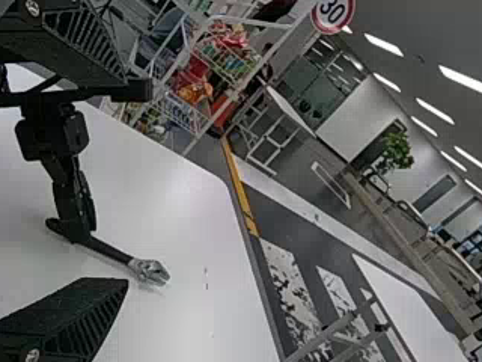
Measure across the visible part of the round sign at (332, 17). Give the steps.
Actual size ≈ 39.5 cm
Edge pixels: (311, 17), (351, 17)
Size in pixels = 351 − 311 = 40 px
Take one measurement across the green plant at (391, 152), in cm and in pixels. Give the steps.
Actual size ≈ 71.0 cm
Edge pixels: (388, 135), (395, 167)
Size in pixels = √((395 − 388)² + (167 − 135)²) = 33 px
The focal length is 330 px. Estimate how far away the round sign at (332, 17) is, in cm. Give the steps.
Depth = focal length × actual size ÷ size in pixels = 330 × 39.5 ÷ 40 = 325.9 cm
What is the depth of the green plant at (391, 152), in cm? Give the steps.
Depth = focal length × actual size ÷ size in pixels = 330 × 71.0 ÷ 33 = 710.0 cm
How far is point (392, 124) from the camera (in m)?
6.820
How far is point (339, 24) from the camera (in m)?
3.124
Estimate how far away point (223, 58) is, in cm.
127.0
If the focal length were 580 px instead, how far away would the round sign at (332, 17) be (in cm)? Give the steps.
Depth = focal length × actual size ÷ size in pixels = 580 × 39.5 ÷ 40 = 572.8 cm
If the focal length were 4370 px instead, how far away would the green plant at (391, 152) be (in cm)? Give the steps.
Depth = focal length × actual size ÷ size in pixels = 4370 × 71.0 ÷ 33 = 9402.1 cm
